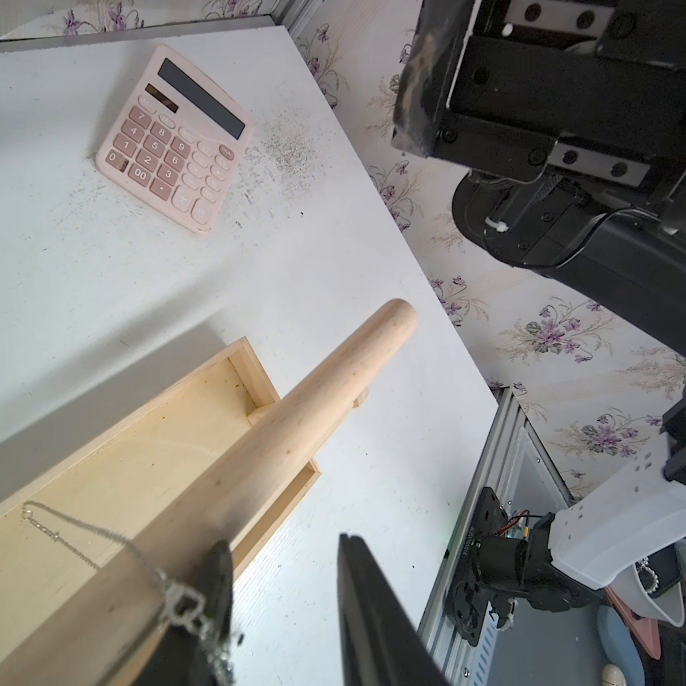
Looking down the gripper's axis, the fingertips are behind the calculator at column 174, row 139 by 36.9 centimeters.
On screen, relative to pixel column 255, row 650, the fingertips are higher.
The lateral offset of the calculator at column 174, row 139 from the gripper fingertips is 11.8 centimeters left.
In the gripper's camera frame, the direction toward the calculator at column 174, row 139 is up.
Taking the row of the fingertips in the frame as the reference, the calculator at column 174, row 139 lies above it.
